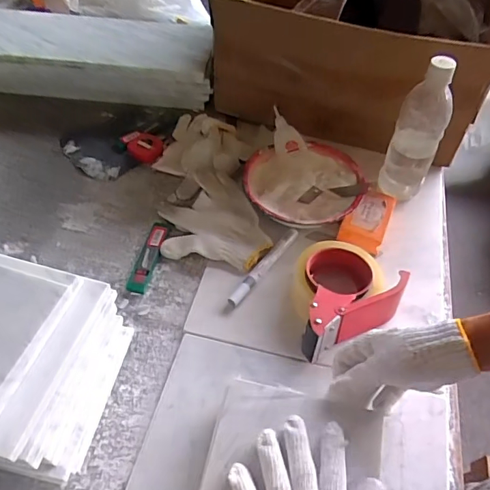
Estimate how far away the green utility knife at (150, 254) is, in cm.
63.7
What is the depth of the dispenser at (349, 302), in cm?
56.6
